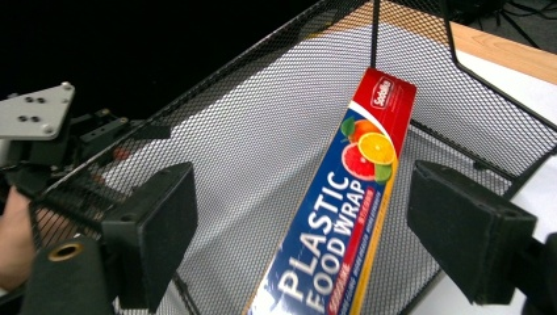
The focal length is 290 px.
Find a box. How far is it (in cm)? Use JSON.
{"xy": [315, 278], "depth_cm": 15.3}
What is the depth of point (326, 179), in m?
0.193
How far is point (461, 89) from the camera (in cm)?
23.7
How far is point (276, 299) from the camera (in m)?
0.145
